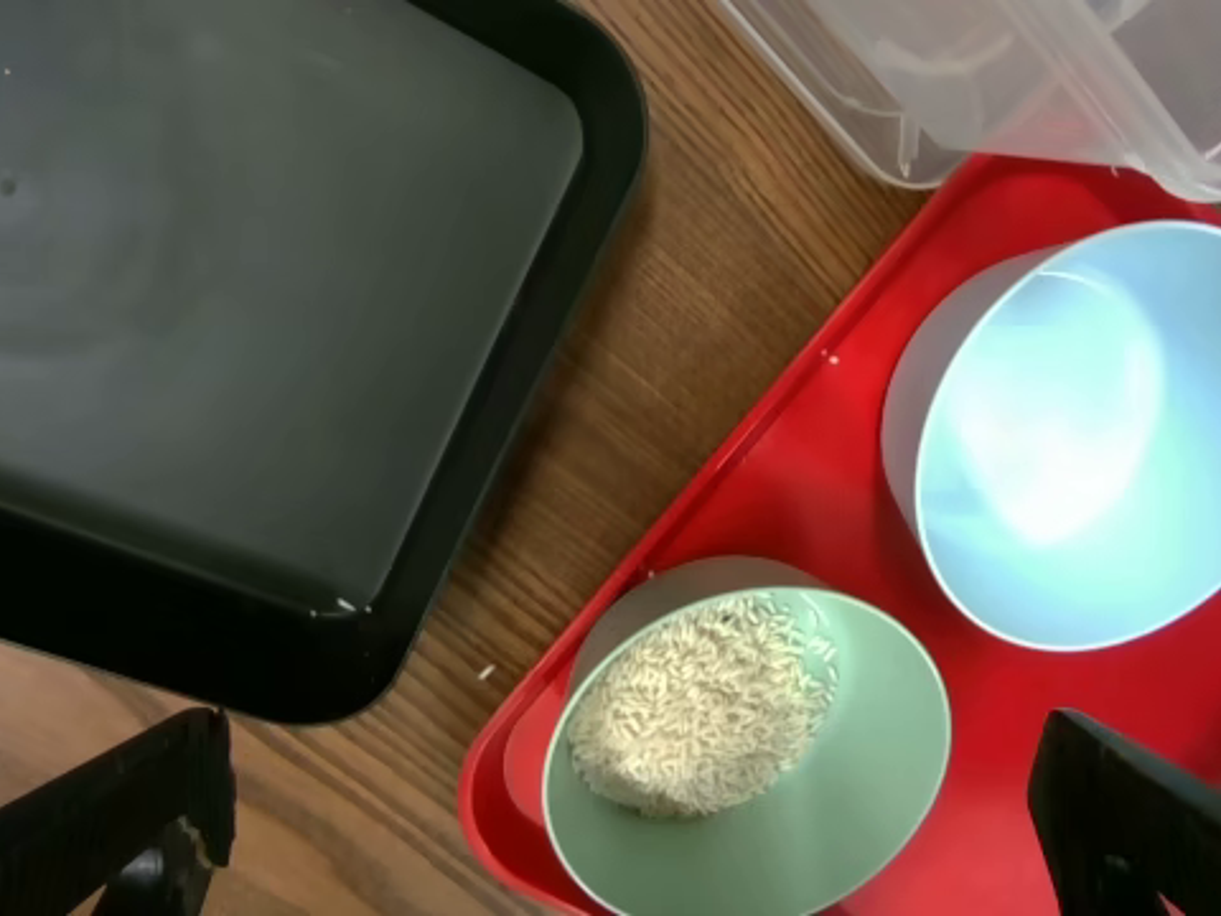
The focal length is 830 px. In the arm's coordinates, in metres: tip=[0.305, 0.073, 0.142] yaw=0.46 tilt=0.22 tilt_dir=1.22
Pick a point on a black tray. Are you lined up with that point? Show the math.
Black tray: at (108, 499)
Spot straight below the gripper: (549, 419)
Gap right in the picture ≈ -0.122 m
Gap up in the picture ≈ -0.018 m
Picture right, in the arm's axes = (cos(yaw), sin(yaw)) = (cos(0.46), sin(0.46)) = (0.896, 0.444)
Picture up, in the arm's axes = (-sin(yaw), cos(yaw)) = (-0.444, 0.896)
Move = gap right × picture right + gap up × picture up = -0.122 × (0.896, 0.444) + (-0.018) × (-0.444, 0.896) = (-0.101, -0.070) m
New position = tip + move = (0.305, 0.073) + (-0.101, -0.070) = (0.204, 0.003) m
Length of the move = √((-0.101)² + (-0.070)²) = 0.123 m
Lined up (within 0.02 m)? 0.123 ≥ 0.02, so no
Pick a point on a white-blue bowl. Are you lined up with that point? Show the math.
White-blue bowl: at (1107, 385)
Spot straight below the gripper: (549, 419)
Gap right in the picture ≈ 0.176 m
Gap up in the picture ≈ 0.006 m
Picture right, in the arm's axes = (cos(yaw), sin(yaw)) = (cos(0.46), sin(0.46)) = (0.896, 0.444)
Picture up, in the arm's axes = (-sin(yaw), cos(yaw)) = (-0.444, 0.896)
Move = gap right × picture right + gap up × picture up = 0.176 × (0.896, 0.444) + 0.006 × (-0.444, 0.896) = (0.155, 0.084) m
New position = tip + move = (0.305, 0.073) + (0.155, 0.084) = (0.460, 0.157) m
Length of the move = √(0.155² + 0.084²) = 0.176 m
Lined up (within 0.02 m)? 0.176 ≥ 0.02, so no
